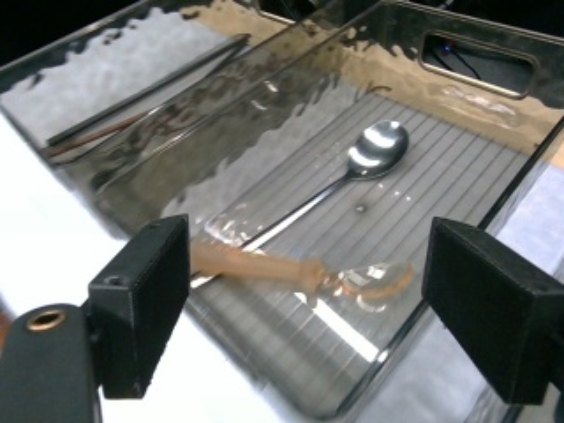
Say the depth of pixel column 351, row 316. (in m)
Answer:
Roughly 0.214 meters.
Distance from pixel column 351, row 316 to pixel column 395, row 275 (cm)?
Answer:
About 3.7 centimeters apart.
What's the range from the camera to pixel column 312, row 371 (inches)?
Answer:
It's roughly 7.8 inches from the lens.
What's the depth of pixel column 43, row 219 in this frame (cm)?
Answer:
Maybe 28.8 centimeters.
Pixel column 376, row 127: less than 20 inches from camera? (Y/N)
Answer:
Y
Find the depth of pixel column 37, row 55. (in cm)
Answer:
Maybe 30.2 centimeters.
